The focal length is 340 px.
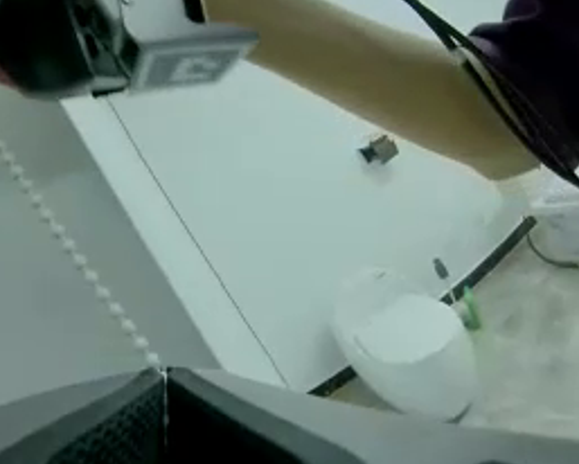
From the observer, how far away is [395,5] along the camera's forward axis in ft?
6.42

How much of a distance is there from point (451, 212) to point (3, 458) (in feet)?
7.34

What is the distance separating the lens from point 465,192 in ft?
6.76

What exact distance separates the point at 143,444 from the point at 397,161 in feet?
6.62

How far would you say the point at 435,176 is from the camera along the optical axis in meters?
2.01

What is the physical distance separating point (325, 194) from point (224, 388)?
5.845 ft

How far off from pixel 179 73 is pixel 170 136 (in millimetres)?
1645

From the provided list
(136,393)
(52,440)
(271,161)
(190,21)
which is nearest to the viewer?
(52,440)

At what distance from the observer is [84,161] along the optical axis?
0.684ft

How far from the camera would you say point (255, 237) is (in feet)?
5.78

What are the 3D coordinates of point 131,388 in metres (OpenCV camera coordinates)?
(-0.042, 0.047, 0.087)

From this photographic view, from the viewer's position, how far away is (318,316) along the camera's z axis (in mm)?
1852

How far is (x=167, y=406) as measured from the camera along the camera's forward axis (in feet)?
0.32

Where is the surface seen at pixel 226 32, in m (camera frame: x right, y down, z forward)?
(-0.022, -0.084, 0.129)

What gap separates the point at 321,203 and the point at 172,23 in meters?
1.74

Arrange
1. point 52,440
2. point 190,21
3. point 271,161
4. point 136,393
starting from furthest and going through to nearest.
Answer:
1. point 271,161
2. point 190,21
3. point 136,393
4. point 52,440

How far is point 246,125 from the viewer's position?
5.715 ft

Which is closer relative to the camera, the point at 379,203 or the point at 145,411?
the point at 145,411

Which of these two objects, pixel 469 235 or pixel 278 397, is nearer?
pixel 278 397

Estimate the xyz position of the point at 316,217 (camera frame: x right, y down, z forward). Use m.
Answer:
(0.142, -0.075, 1.836)

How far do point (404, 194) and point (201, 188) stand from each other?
1111 mm

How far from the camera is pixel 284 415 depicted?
3.22 inches

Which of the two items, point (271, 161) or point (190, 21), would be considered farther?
point (271, 161)
